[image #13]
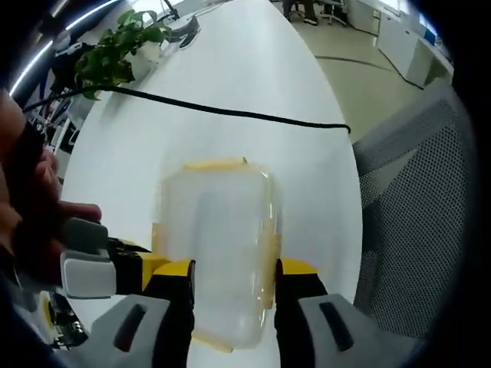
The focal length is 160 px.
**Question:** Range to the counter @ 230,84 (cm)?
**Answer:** ~26.8 cm

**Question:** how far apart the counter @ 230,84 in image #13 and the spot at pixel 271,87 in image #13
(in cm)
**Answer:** ~8.1 cm

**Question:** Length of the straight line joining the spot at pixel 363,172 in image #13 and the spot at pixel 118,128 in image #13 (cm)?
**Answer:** ~58.3 cm

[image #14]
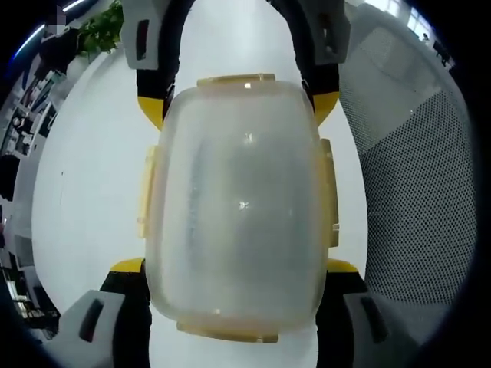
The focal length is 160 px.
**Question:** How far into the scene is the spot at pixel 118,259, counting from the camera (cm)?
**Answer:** ~15.5 cm

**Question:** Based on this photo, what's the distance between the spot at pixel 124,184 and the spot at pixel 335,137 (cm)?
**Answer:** ~27.7 cm

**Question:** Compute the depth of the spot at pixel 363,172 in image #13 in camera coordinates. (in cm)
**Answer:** ~18.2 cm

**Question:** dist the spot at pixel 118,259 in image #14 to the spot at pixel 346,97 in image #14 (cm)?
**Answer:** ~41.9 cm

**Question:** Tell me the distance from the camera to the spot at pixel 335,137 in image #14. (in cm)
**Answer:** ~16.4 cm

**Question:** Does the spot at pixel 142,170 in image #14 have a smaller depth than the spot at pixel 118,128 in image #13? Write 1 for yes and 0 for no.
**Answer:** 1

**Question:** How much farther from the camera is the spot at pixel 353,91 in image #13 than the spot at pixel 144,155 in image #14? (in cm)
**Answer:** 83.6 cm

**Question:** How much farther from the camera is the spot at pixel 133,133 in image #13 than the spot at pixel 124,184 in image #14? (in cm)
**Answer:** 14.0 cm

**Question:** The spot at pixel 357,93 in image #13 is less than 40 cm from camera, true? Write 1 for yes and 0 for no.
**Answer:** 0

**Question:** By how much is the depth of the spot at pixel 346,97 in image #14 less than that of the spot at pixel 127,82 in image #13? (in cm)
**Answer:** 18.3 cm

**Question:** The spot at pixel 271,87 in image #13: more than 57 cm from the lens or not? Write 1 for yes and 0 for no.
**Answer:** 0

